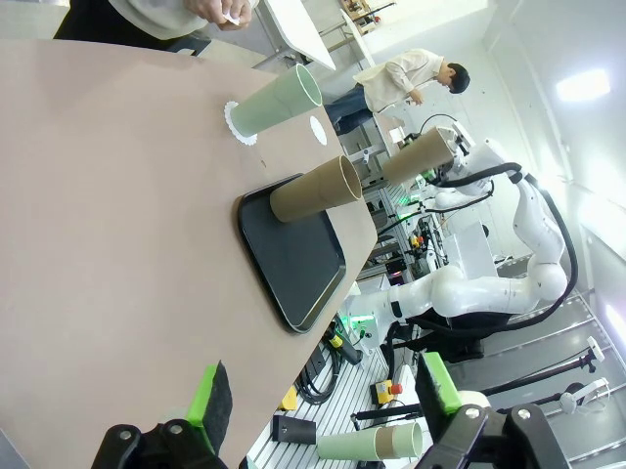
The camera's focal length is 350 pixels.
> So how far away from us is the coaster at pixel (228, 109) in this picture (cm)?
approximately 63.4 cm
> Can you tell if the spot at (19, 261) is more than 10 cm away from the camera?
yes
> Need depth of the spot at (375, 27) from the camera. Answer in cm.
approximately 419.1 cm
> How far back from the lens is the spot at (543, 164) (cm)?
approximately 412.3 cm
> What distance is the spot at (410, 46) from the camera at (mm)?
approximately 3766 mm
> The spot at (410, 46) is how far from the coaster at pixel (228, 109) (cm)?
approximately 399.5 cm
